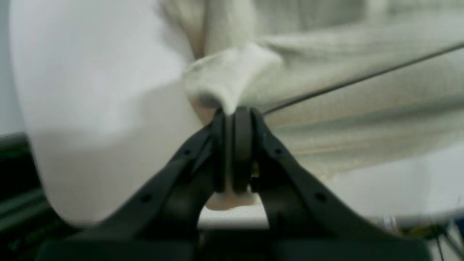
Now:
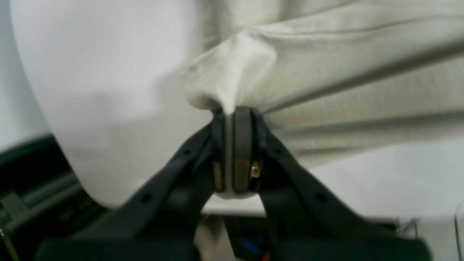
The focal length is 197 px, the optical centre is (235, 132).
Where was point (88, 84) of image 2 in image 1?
[92, 84]
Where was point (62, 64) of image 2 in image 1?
[67, 62]
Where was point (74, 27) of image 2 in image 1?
[93, 28]
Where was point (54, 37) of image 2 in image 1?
[67, 34]
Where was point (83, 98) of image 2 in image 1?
[81, 98]
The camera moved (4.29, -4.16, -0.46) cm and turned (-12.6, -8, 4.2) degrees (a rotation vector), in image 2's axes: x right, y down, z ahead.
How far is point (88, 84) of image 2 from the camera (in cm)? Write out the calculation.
In image 1: (92, 84)
Lens distortion: small
Corrected for the turn = (92, 84) rotated by (12.6, 8, -4.2) degrees = (118, 51)
Parallax in y = 51 - 84 = -33 px
Pixels from centre = 51 - 132 = -81 px
Depth = (focal length × move down - pixels from centre × move ahead) / parallax = (197 × (-4.16) - (-81) × (-0.46)) / (-33) = (-819.52 - 37.26) / (-33) = -856.78 / (-33) = 26.0 cm
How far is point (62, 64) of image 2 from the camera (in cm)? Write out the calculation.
In image 1: (67, 62)
Lens distortion: small
Corrected for the turn = (67, 62) rotated by (12.6, 8, -4.2) degrees = (91, 31)
Parallax in y = 31 - 64 = -33 px
Pixels from centre = 31 - 132 = -101 px
Depth = (focal length × move down - pixels from centre × move ahead) / parallax = (197 × (-4.16) - (-101) × (-0.46)) / (-33) = (-819.52 - 46.46) / (-33) = -865.98 / (-33) = 26.2 cm
